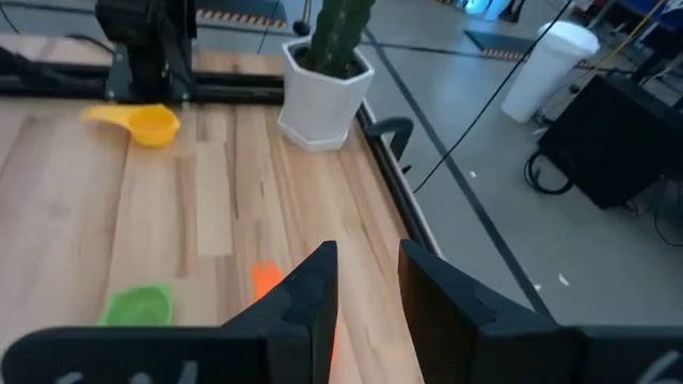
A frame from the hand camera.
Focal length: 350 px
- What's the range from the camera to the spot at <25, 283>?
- That's 0.36 meters.
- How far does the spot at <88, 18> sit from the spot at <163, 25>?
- Looks like 2.27 meters.
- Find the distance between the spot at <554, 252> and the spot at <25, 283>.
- About 2.07 meters apart.
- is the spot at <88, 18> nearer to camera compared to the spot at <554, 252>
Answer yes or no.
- no
